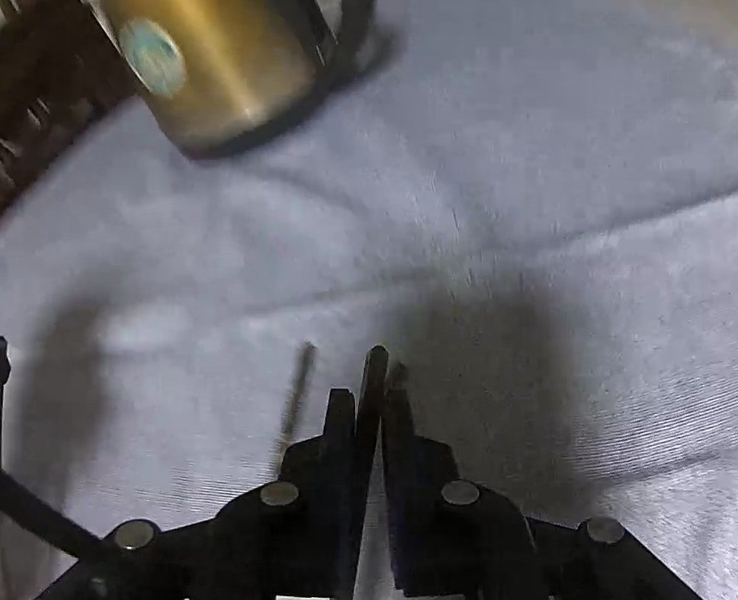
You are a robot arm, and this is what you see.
(1) Which is further into the scene, the spot at x=665, y=428 or the spot at x=494, y=28? Use a full sentence.
Solution: Depth comparison of the spot at x=665, y=428 and the spot at x=494, y=28: the farther is the spot at x=494, y=28.
(2) Which is further into the scene, the spot at x=187, y=352 or the spot at x=705, y=251? Use a full sentence.
Solution: Depth comparison of the spot at x=187, y=352 and the spot at x=705, y=251: the farther is the spot at x=187, y=352.
(3) Which is further into the scene, the spot at x=712, y=421 or the spot at x=1, y=184? Use a full sentence.
Solution: Depth comparison of the spot at x=712, y=421 and the spot at x=1, y=184: the farther is the spot at x=1, y=184.
(4) How far back from the lens is the spot at x=49, y=503? (Unit: cm) Tell me briefly.
Solution: From the lens, the spot at x=49, y=503 is about 20.5cm away.
(5) I'd like to know the distance between the spot at x=494, y=28 and the spot at x=712, y=421. (Unit: cm) Use a full sentence.
Solution: The segment joining the spot at x=494, y=28 and the spot at x=712, y=421 has a length of 31.4cm.
